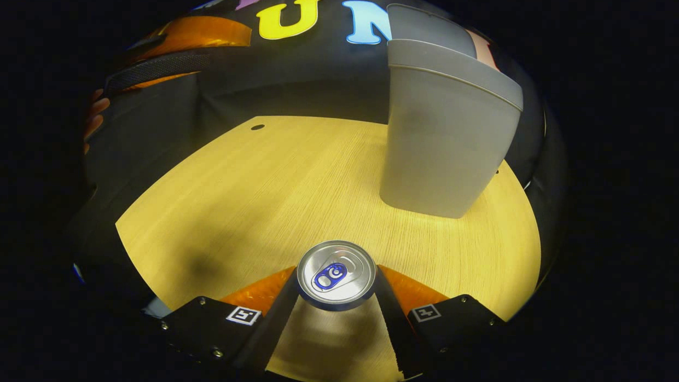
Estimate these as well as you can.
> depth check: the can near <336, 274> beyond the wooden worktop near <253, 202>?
Nope
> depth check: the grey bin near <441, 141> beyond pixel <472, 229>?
Nope
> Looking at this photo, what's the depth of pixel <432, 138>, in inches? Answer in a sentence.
Pixel <432, 138> lies at roughly 7.2 in from the camera.
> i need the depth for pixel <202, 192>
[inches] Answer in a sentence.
Pixel <202, 192> is at a depth of 12.2 in.
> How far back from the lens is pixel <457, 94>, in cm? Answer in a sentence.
In camera coordinates, pixel <457, 94> has a depth of 12.8 cm.
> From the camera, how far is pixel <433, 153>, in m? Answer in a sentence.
Looking through the camera, pixel <433, 153> is about 0.199 m away.
